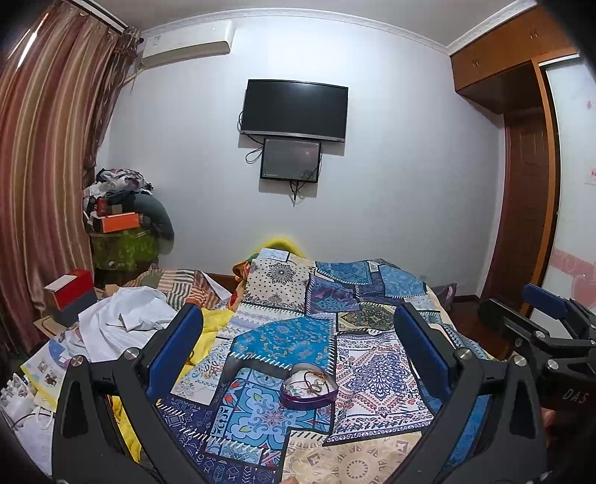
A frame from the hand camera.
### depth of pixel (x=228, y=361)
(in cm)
40.8 cm.

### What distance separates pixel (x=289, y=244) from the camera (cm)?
167.7 cm.

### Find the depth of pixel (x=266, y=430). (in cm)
26.0 cm.

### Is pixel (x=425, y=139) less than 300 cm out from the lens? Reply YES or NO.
YES.

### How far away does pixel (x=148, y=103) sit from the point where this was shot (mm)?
1388 mm.

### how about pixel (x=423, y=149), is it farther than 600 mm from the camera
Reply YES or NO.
YES.

